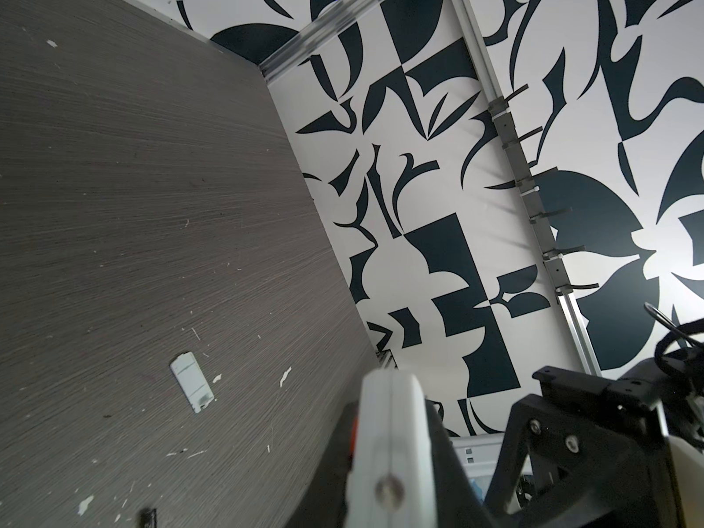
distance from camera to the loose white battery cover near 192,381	14.2 in
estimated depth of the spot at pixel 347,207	29.5 in
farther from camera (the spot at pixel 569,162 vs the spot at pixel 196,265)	the spot at pixel 569,162
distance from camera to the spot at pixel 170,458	12.8 in
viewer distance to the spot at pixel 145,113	16.4 in
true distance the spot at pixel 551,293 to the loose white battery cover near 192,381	26.2 in
